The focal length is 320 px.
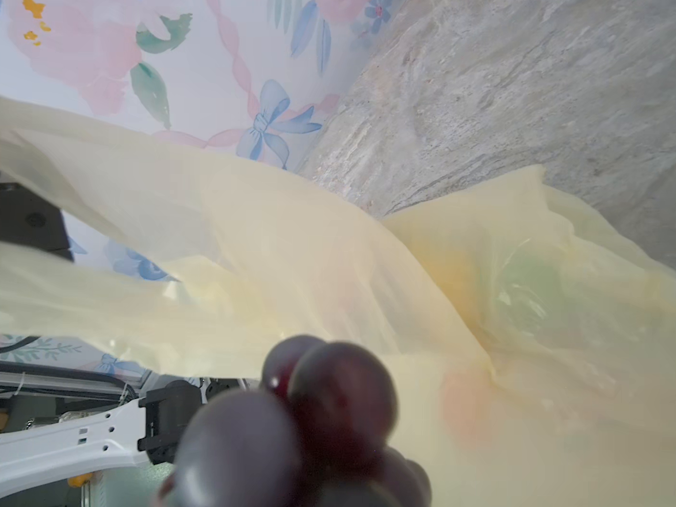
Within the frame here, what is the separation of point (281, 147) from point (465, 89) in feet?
1.13

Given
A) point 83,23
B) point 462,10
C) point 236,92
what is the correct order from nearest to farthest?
point 83,23 < point 462,10 < point 236,92

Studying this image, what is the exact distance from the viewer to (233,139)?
22.73 inches

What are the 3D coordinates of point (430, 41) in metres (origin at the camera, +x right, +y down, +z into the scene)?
(0.133, -0.294, 0.508)

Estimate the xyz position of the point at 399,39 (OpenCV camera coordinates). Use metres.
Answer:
(0.096, -0.326, 0.551)

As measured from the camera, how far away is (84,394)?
606mm

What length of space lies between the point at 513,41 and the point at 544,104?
102 mm

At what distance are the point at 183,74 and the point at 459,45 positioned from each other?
0.40 m

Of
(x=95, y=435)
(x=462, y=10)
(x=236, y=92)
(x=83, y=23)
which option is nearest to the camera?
(x=95, y=435)

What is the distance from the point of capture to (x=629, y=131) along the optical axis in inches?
12.72

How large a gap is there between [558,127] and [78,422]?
2.025 ft

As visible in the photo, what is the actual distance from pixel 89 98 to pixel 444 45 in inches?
20.07

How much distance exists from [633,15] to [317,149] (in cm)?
40.0

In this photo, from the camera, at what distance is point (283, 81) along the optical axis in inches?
23.19

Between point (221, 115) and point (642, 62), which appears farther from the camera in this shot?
point (221, 115)

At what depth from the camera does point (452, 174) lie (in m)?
0.41

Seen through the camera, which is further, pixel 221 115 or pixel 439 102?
pixel 221 115

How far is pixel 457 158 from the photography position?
0.41 meters

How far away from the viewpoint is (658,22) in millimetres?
341

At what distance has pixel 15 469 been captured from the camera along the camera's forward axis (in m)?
0.29

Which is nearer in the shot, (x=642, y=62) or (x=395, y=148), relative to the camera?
(x=642, y=62)

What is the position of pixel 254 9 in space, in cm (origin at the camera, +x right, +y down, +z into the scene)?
(-13.6, -36.3, 51.0)

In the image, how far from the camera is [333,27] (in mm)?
601
